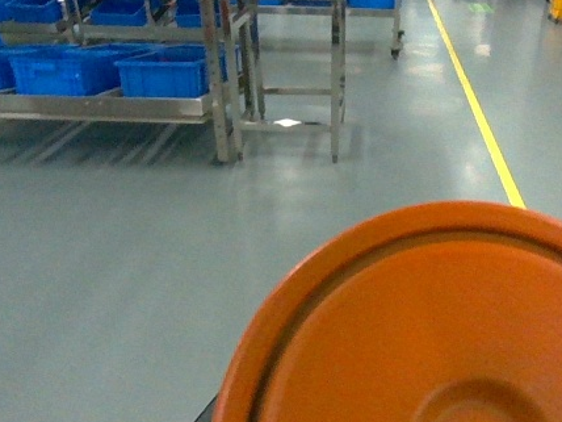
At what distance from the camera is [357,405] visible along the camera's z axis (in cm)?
9.4

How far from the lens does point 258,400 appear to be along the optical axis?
9.6 cm

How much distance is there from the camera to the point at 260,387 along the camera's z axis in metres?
0.096

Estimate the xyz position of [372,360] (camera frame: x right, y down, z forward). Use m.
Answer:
(0.017, 0.027, 0.094)

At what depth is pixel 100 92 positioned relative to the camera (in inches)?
101.62

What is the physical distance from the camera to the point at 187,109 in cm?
235.6

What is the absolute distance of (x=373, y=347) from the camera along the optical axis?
9.4cm

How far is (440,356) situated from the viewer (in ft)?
0.304

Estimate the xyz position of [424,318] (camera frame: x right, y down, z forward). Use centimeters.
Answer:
(2.6, 2.0, 9.3)

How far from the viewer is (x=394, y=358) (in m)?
0.094

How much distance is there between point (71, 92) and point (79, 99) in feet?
0.302

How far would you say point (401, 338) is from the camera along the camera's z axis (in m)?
0.094

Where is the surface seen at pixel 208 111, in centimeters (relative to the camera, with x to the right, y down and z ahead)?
(-32.0, -44.6, 242.3)
